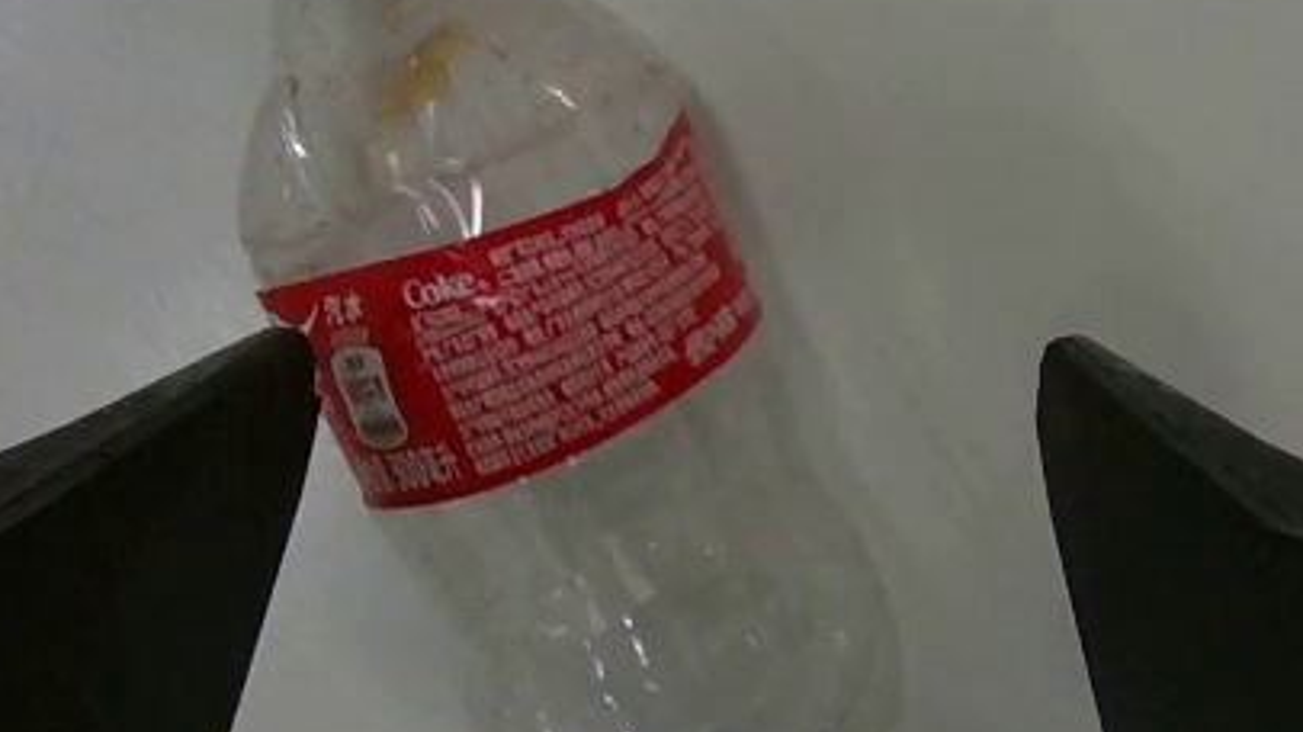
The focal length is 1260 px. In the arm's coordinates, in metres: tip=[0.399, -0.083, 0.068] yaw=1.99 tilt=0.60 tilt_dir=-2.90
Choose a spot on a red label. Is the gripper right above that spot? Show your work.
Red label: at (479, 361)
Spot straight below the gripper: (668, 356)
Gap right in the picture ≈ -0.022 m
Gap up in the picture ≈ 0.001 m
Picture right, in the arm's axes = (cos(yaw), sin(yaw)) = (cos(1.99), sin(1.99)) = (-0.407, 0.913)
Picture up, in the arm's axes = (-sin(yaw), cos(yaw)) = (-0.913, -0.407)
Move = gap right * picture right + gap up * picture up = -0.022 * (-0.407, 0.913) + 0.001 * (-0.913, -0.407) = (0.008, -0.020) m
Goal = tip + move = (0.399, -0.083) + (0.008, -0.020) = (0.407, -0.103) m
Length of the move = sqrt(0.008^2 + (-0.020)^2) = 0.022 m
Lined up (within 0.02 m)? 0.022 >= 0.02, so no
